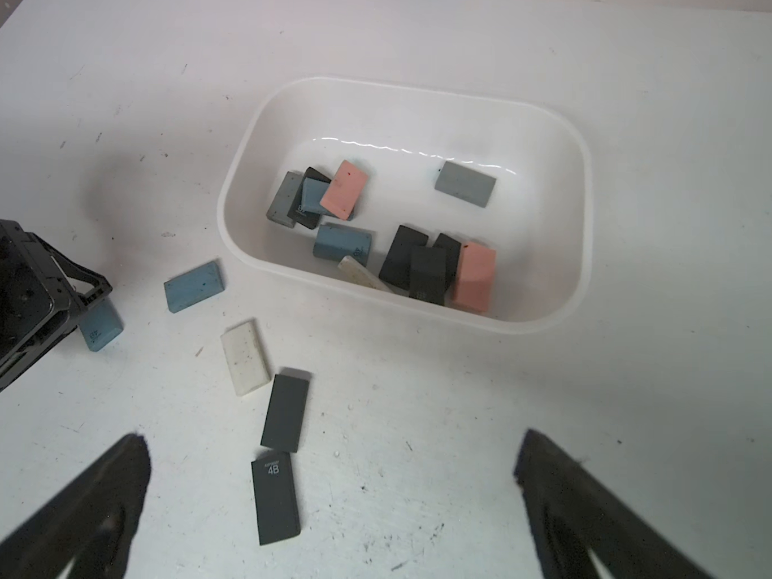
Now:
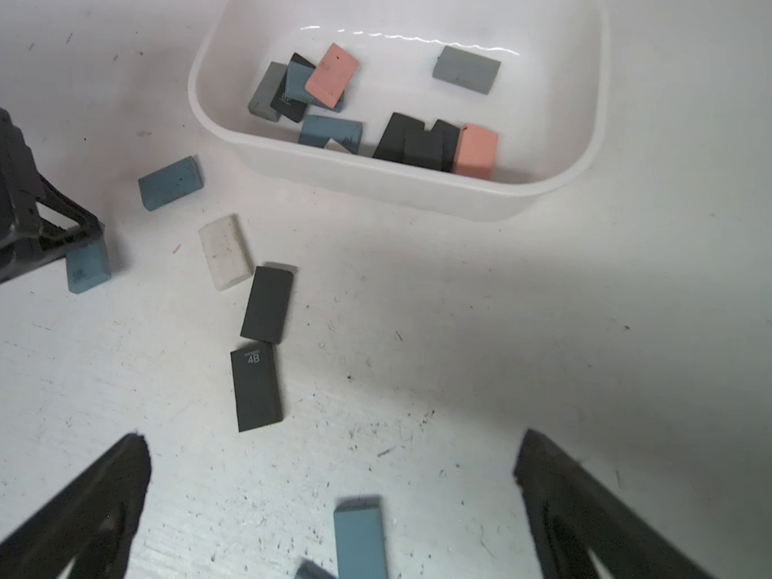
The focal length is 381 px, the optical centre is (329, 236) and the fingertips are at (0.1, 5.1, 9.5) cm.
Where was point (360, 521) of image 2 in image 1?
out of view
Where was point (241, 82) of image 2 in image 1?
[260, 191]
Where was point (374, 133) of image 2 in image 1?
[383, 243]
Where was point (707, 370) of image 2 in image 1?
[693, 485]
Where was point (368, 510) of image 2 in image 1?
out of view
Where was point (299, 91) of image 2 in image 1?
[314, 205]
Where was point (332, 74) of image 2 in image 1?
[344, 191]
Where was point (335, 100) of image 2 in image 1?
[347, 214]
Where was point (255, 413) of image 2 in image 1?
[275, 526]
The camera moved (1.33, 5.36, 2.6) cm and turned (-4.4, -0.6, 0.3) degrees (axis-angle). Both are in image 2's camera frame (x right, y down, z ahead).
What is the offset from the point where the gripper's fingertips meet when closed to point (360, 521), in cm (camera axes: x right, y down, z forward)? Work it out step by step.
Match in image 1: out of view, so can't triangulate
Depth ~ 20.1 cm
Right of the camera ~ 1.6 cm
Down from the camera ~ 14.0 cm
Offset = (right, down, depth) - fingertips = (1.6, 14.0, 20.1) - (0.1, 5.1, 9.5) = (1.5, 8.9, 10.6) cm
Between the fingers? no
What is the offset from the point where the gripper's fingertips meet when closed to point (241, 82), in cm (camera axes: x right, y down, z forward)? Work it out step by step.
Match in image 1: (260, 191)
Lens distortion: small, but non-square pixels can throw off triangulation
Depth ~ 29.7 cm
Right of the camera ~ -6.9 cm
Down from the camera ~ -11.3 cm
Offset = (right, down, depth) - fingertips = (-6.9, -11.3, 29.7) - (0.1, 5.1, 9.5) = (-7.0, -16.4, 20.2) cm
Between the fingers? no
